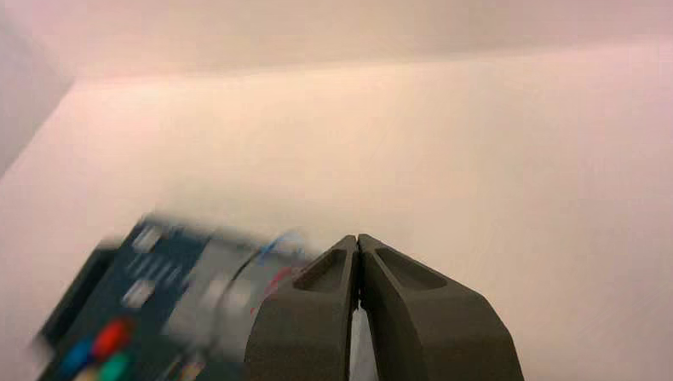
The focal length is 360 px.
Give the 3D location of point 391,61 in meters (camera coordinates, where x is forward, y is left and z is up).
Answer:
(0.576, -0.088, 0.206)

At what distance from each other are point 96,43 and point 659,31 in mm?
883

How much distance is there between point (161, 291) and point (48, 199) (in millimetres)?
391

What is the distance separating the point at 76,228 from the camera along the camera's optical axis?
549 millimetres

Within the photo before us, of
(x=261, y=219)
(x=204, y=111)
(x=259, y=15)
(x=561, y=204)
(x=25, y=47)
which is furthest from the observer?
(x=25, y=47)

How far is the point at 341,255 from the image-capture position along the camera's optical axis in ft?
0.38

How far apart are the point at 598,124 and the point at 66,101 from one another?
95.2cm

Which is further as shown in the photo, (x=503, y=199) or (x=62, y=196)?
(x=62, y=196)

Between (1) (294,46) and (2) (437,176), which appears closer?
(2) (437,176)

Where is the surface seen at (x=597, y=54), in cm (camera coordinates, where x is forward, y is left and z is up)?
(49.4, -35.9, 18.6)

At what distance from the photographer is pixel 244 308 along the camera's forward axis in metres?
0.34

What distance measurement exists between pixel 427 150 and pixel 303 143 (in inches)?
6.98

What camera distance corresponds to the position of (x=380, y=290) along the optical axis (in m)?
0.10

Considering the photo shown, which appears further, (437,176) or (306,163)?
(306,163)

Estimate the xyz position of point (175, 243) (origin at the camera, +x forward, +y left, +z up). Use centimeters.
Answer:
(40.0, 17.8, -5.9)

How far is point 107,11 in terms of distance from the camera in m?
0.58

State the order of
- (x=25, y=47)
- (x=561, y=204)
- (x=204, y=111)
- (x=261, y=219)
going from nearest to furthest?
(x=561, y=204), (x=261, y=219), (x=204, y=111), (x=25, y=47)

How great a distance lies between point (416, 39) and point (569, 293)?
389mm

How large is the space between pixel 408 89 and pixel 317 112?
14.2 cm

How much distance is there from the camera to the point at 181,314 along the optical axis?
13.93 inches

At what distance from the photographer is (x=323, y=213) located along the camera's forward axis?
46.3cm

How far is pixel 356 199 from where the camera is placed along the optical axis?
0.46 meters

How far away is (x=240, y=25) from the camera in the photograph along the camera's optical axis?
56.3cm
